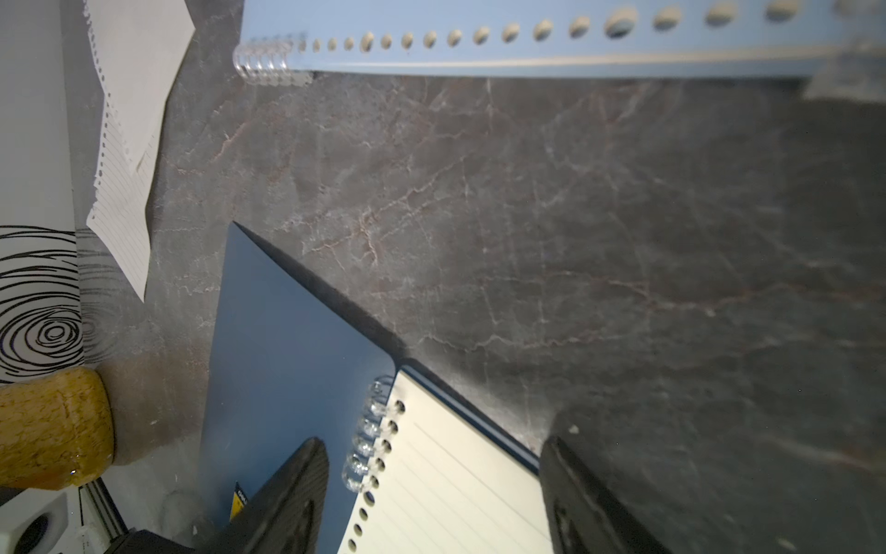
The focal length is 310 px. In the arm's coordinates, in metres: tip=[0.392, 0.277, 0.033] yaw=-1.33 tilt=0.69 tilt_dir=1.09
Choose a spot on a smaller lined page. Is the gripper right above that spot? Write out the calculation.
Smaller lined page: at (457, 497)
Going straight down, the gripper lands at: (464, 424)
Gap right in the image ≈ -0.004 m
Gap up in the image ≈ -0.027 m
Image right, in the arm's axes = (cos(yaw), sin(yaw)) = (cos(-1.33), sin(-1.33)) = (0.238, -0.971)
Image up, in the arm's axes = (-sin(yaw), cos(yaw)) = (0.971, 0.238)
Move = gap right · image right + gap up · image up = -0.004 · (0.238, -0.971) + (-0.027) · (0.971, 0.238) = (-0.027, -0.003) m
New position = tip + move = (0.392, 0.277) + (-0.027, -0.003) = (0.365, 0.274) m
Length of the move = √((-0.027)² + (-0.003)²) = 0.027 m
Lined up (within 0.02 m)? 0.027 ≥ 0.02, so no
